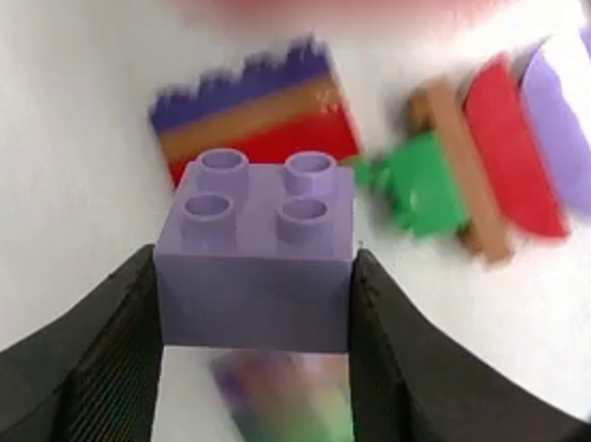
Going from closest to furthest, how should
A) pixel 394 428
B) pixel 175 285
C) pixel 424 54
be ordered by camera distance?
pixel 394 428 < pixel 175 285 < pixel 424 54

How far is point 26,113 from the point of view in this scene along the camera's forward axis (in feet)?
1.020

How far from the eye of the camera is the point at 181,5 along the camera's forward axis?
0.991 feet

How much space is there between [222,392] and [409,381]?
0.229 metres

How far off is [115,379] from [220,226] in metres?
0.039

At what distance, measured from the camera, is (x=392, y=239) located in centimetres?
30.6

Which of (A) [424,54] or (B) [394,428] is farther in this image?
(A) [424,54]

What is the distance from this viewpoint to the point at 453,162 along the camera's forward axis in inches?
10.61

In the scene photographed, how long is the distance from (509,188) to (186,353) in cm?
13.4

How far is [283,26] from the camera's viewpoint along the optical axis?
30.0 cm

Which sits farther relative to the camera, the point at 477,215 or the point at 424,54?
the point at 424,54

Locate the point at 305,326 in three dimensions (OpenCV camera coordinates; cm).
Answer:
(0.2, 1.7, 13.4)

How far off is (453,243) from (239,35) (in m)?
0.109

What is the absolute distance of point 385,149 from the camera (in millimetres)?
302

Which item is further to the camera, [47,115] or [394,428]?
[47,115]

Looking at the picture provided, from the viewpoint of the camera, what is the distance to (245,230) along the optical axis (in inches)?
5.38

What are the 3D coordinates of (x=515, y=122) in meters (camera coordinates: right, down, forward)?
(0.071, -0.032, 0.267)

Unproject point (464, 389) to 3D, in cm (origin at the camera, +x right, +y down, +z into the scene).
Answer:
(1.8, 1.7, 8.8)

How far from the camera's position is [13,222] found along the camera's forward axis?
316mm

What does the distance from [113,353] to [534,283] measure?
9.06 inches

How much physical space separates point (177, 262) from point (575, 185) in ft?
0.575

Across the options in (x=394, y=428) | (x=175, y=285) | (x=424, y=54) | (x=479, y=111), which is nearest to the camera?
(x=394, y=428)

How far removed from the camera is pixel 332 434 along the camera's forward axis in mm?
283
